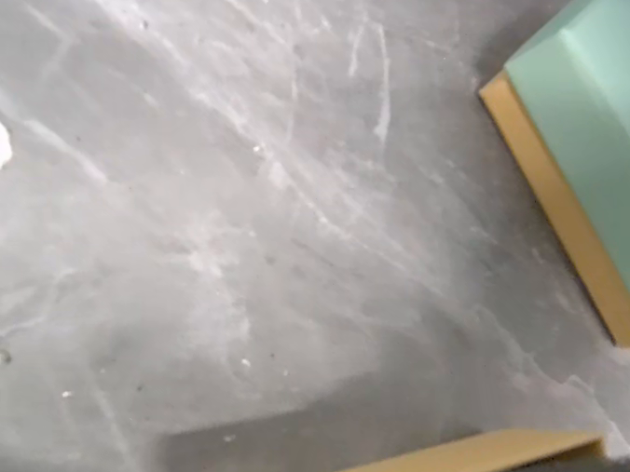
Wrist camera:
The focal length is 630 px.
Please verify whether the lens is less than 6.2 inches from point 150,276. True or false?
true

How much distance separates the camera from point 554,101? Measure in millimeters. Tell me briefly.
Point 554,101 is at a depth of 153 millimeters.

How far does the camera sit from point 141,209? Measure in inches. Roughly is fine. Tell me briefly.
Looking through the camera, point 141,209 is about 4 inches away.

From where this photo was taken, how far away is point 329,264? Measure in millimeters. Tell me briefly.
From where the picture was taken, point 329,264 is about 128 millimeters away.

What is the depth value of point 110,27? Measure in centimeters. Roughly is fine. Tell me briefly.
The distance from the camera to point 110,27 is 11 centimeters.

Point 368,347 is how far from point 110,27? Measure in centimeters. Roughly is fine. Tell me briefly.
From point 110,27 to point 368,347 it is 8 centimeters.

